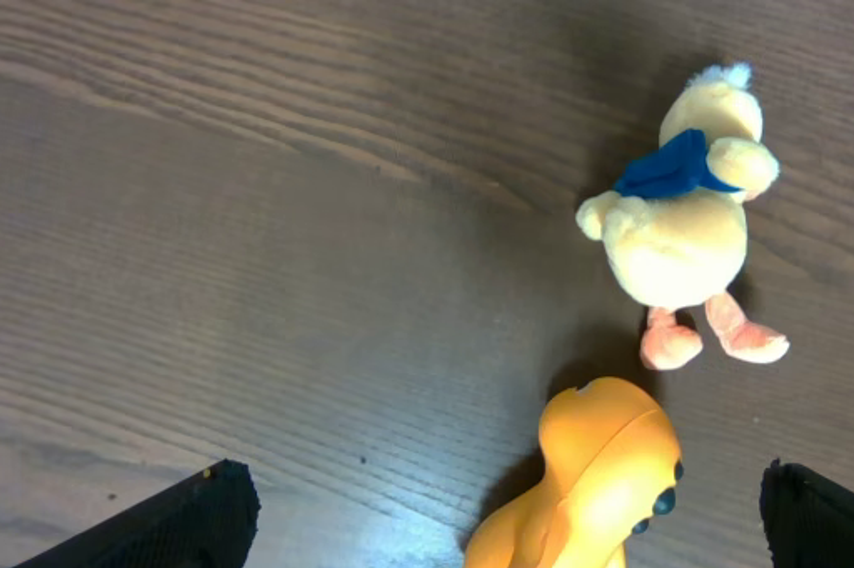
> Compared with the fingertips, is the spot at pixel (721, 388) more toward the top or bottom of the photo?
top
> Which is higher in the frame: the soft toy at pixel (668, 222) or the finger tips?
the soft toy at pixel (668, 222)
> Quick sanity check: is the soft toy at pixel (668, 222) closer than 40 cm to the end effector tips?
yes
